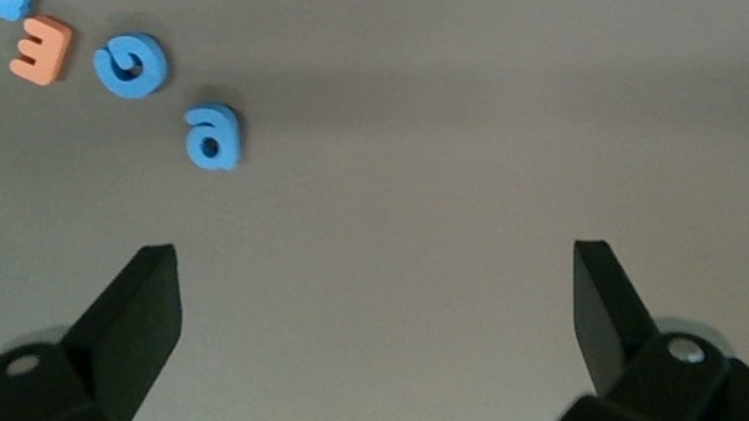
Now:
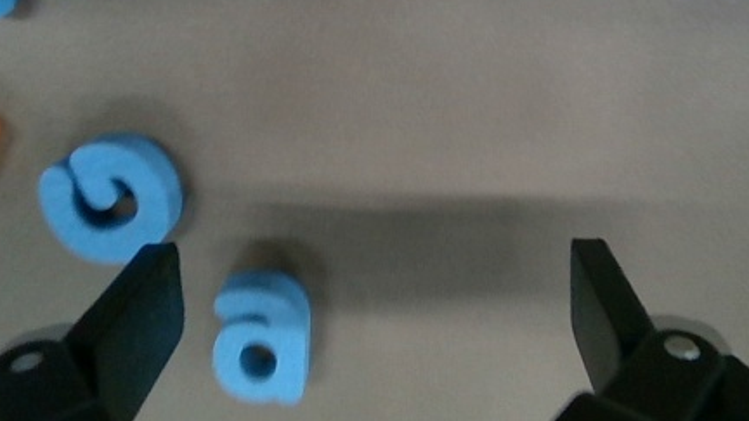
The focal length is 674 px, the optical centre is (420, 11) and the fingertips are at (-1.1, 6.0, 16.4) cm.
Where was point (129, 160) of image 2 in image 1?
[137, 44]
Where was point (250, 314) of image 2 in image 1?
[204, 122]
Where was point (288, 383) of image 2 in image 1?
[227, 157]
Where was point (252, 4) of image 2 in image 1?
out of view
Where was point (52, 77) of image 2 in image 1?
[97, 4]
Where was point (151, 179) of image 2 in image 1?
[149, 53]
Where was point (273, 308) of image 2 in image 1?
[216, 119]
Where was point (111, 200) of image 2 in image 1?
[130, 64]
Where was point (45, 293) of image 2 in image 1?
[100, 117]
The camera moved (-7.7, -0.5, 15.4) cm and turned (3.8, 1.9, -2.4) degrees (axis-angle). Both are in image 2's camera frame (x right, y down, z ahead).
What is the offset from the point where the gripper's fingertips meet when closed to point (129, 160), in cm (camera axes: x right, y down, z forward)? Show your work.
Match in image 1: (137, 44)
Lens distortion: small
Without the rotation = (137, 44) rotated by (-3.8, -1.9, 2.4) degrees = (107, 77)
Shift in y = 77 − 160 = -83 px
Pixels from centre = 77 − 11 = 66 px
Depth = (focal length × move down − pixels from centre × move ahead) ÷ shift = (674 × (-0.5) − 66 × 15.4) ÷ (-83) = (-337 − 1016.4) ÷ (-83) = -1353.4 ÷ (-83) = 16.3 cm
Right of the camera = (x − centre x) × depth ÷ focal length = (129 − 420) × 16.3 ÷ 674 = -7.0 cm
Down from the camera = (y − centre y) × depth ÷ focal length = (160 − 11) × 16.3 ÷ 674 = 3.6 cm
From the fingertips = (right, down, depth) − fingertips = (-7.0, 3.6, 16.3) − (-1.1, 6.0, 16.4) = (-5.9, -2.4, -0.1) cm
Between the fingers? no
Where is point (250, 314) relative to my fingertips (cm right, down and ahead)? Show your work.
Match in image 1: (204, 122)
Lens distortion: small
Without the rotation = (204, 122) rotated by (-3.8, -1.9, 2.4) degrees = (171, 160)
Shift in y = 160 − 314 = -154 px
Pixels from centre = 160 − 11 = 149 px
Depth = (focal length × move down − pixels from centre × move ahead) ÷ shift = (674 × (-0.5) − 149 × 15.4) ÷ (-154) = (-337 − 2294.6) ÷ (-154) = -2631.6 ÷ (-154) = 17.1 cm
Right of the camera = (x − centre x) × depth ÷ focal length = (250 − 420) × 17.1 ÷ 674 = -4.3 cm
Down from the camera = (y − centre y) × depth ÷ focal length = (314 − 11) × 17.1 ÷ 674 = 7.7 cm
From the fingertips = (right, down, depth) − fingertips = (-4.3, 7.7, 17.1) − (-1.1, 6.0, 16.4) = (-3.2, 1.7, 0.7) cm
Between the fingers? no
